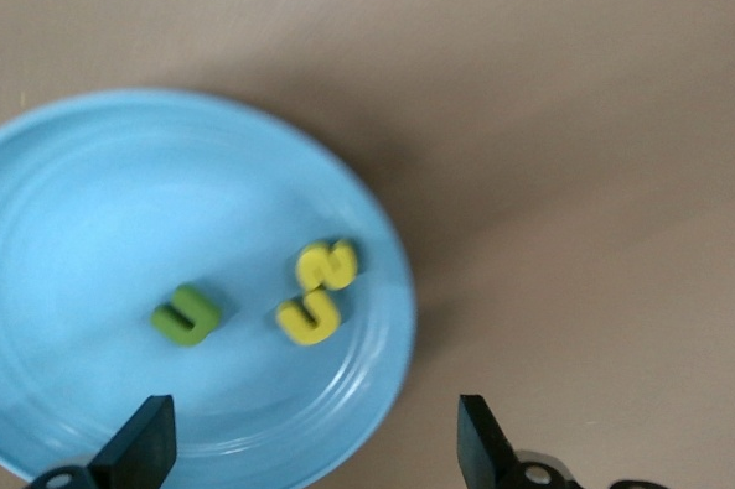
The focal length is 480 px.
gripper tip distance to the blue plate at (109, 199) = 4.6 inches
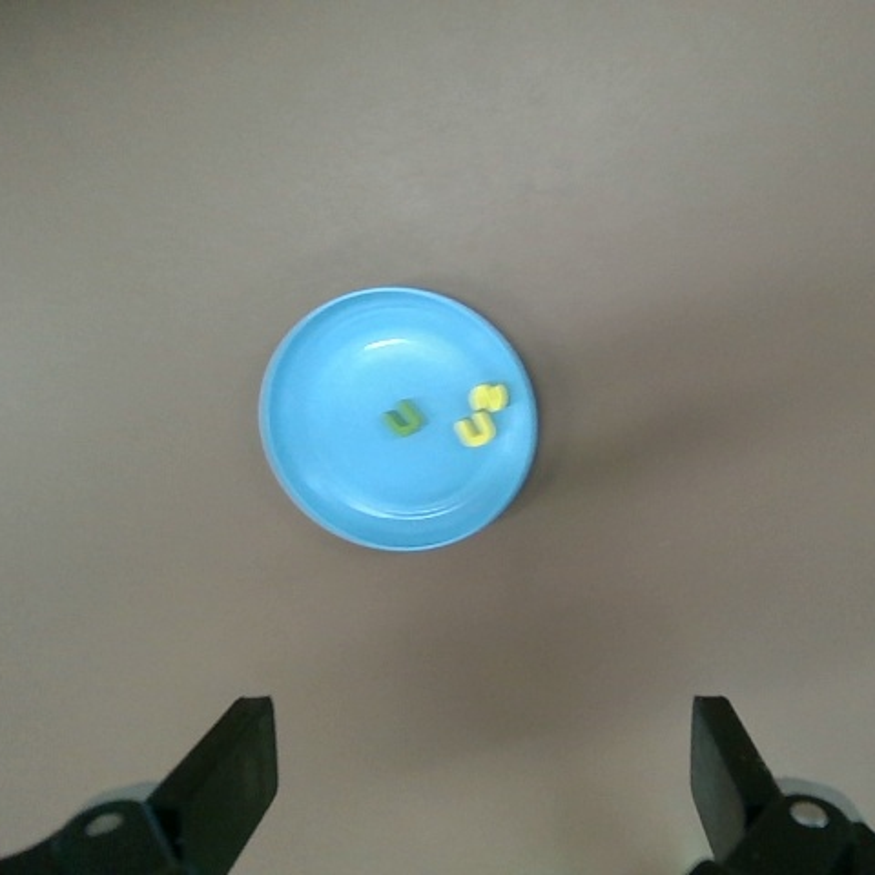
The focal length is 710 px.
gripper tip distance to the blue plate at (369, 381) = 15.4 inches
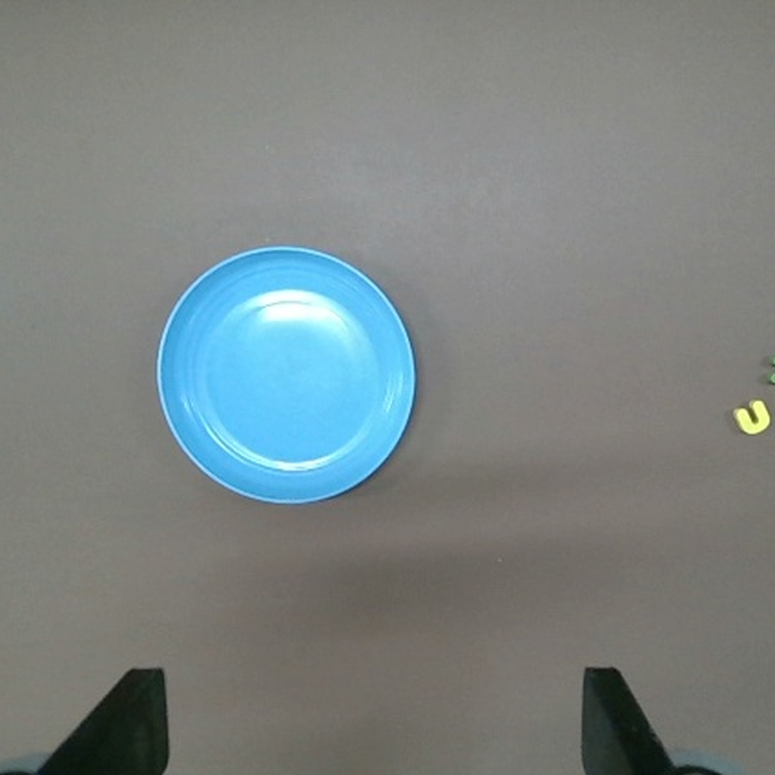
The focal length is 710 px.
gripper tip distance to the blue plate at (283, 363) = 16.6 inches
